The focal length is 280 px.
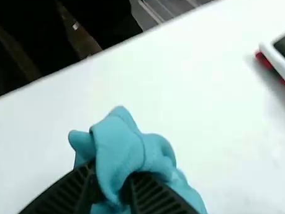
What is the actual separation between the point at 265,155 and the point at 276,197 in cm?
4.7

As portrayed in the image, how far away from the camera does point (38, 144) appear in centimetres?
37.2

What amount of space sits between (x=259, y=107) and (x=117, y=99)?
0.184m

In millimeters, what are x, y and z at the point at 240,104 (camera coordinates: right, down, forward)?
(122, -2, 360)

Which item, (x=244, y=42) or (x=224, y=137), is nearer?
(x=224, y=137)

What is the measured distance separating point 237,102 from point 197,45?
12.2cm

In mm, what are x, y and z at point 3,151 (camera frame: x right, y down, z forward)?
(-192, 61, 375)

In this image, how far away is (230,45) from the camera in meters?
0.425

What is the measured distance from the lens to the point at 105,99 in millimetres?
402

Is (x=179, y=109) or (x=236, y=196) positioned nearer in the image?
(x=236, y=196)

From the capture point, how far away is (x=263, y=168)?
307mm

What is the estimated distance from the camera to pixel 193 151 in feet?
1.089

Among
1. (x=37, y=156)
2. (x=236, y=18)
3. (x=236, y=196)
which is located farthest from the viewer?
(x=236, y=18)

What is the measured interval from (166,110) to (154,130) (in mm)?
34

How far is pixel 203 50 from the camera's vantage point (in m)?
0.428

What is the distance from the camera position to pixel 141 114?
37.6 centimetres

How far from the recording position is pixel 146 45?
1.496 ft
